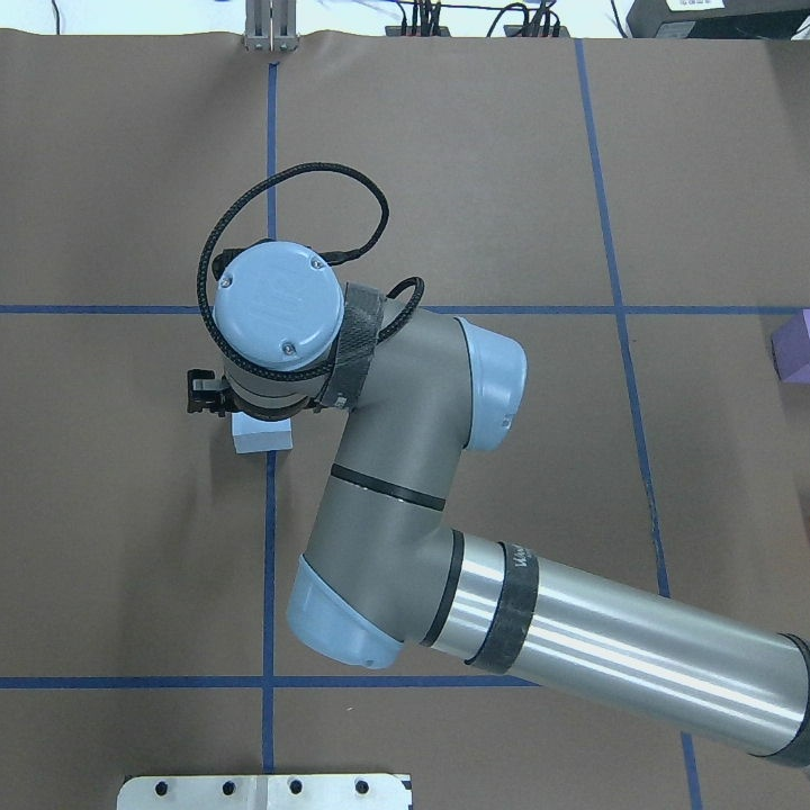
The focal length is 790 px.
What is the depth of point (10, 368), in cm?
86.8
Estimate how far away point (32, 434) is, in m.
0.848
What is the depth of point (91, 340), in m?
0.888
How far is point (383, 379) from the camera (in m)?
0.472
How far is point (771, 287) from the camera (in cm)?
91.8
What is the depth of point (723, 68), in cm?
103.1
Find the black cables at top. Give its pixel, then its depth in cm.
(417, 19), 112.5 cm
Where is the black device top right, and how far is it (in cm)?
(648, 19), 115.0 cm
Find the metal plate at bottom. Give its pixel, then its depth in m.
(134, 791), 0.709 m
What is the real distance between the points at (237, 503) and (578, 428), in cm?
37.7
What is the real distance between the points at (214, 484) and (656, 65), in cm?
79.3
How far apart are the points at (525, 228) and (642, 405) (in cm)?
24.8
